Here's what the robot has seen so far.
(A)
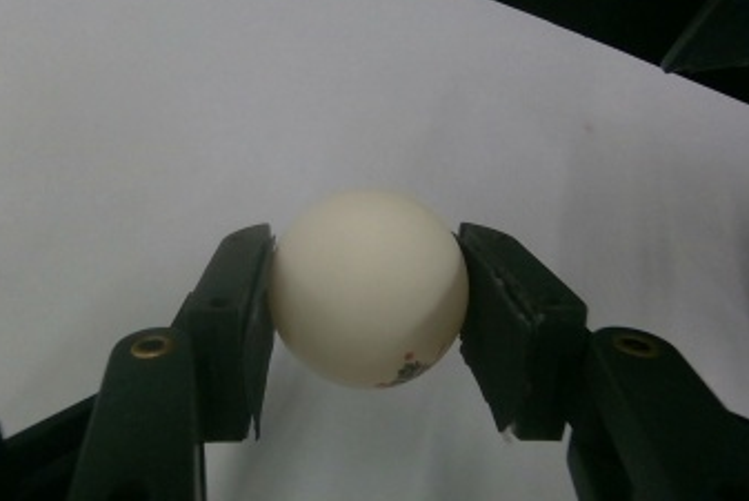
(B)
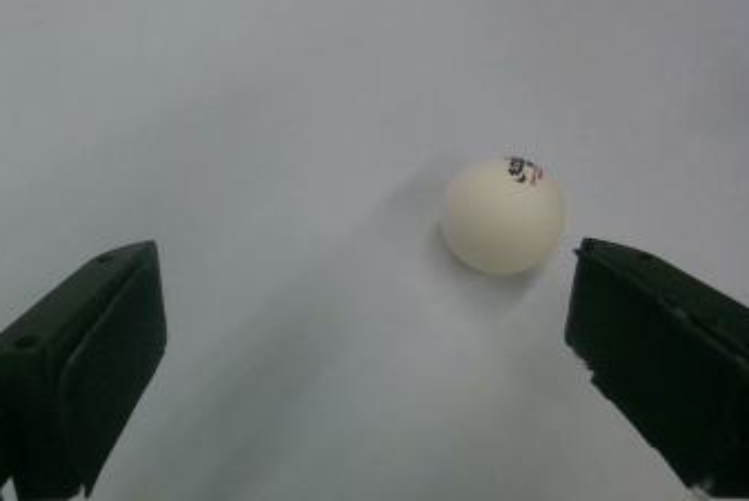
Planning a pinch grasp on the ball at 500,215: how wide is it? roughly 3.7 cm
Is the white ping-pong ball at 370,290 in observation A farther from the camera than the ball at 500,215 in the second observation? no
